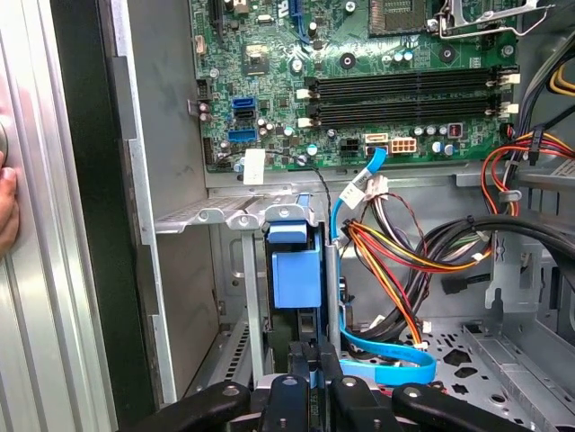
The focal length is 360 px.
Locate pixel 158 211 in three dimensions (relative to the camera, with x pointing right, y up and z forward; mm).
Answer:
(-78, 6, 214)

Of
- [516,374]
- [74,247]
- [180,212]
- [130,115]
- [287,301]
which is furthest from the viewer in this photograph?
[74,247]

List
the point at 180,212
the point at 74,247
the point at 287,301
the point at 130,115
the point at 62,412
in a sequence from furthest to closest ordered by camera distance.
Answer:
1. the point at 62,412
2. the point at 74,247
3. the point at 180,212
4. the point at 287,301
5. the point at 130,115

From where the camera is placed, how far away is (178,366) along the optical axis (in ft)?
0.720

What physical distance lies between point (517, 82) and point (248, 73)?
198 millimetres

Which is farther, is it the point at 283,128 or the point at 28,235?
the point at 28,235

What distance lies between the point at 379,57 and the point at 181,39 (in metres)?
0.151

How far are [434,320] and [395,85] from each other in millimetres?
209

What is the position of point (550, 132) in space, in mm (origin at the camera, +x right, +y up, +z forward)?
(210, 70, 281)

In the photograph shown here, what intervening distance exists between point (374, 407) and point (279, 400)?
0.083 ft

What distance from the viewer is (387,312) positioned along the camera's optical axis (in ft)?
1.056

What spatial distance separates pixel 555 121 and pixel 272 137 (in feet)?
0.738

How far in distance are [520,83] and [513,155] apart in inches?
2.35

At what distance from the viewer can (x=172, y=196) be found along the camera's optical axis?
236mm

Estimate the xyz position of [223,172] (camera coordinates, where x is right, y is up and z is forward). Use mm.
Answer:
(-54, 41, 299)

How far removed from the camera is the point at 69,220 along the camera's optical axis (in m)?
0.335

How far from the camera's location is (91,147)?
141 mm

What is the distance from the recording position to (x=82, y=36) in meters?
0.133

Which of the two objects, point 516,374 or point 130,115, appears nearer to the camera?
point 130,115

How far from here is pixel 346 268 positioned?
1.044 ft

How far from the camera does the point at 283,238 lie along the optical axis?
0.154 meters

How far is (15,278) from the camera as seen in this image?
1.145 feet

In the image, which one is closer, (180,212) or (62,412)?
(180,212)
